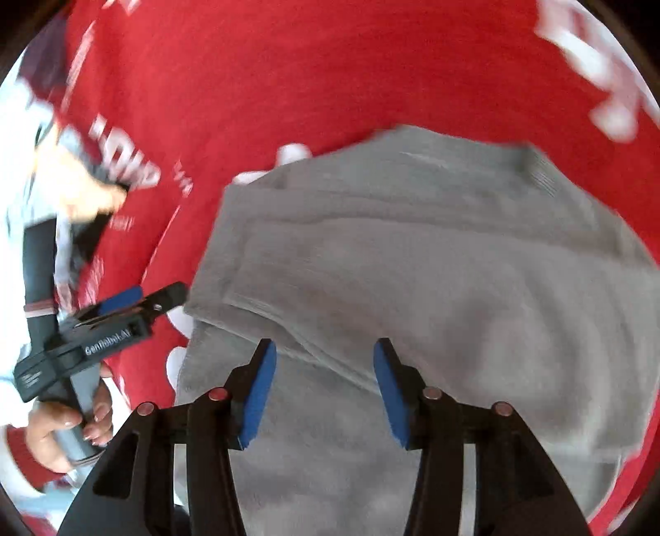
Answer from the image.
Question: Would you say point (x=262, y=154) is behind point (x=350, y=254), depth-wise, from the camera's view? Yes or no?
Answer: yes

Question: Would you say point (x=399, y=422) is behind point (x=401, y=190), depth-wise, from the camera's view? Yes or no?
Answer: no

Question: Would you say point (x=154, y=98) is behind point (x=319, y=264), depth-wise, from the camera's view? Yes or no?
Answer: yes

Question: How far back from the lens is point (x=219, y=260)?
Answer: 21.6 cm

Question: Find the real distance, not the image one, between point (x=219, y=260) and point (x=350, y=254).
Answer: 12.1 cm

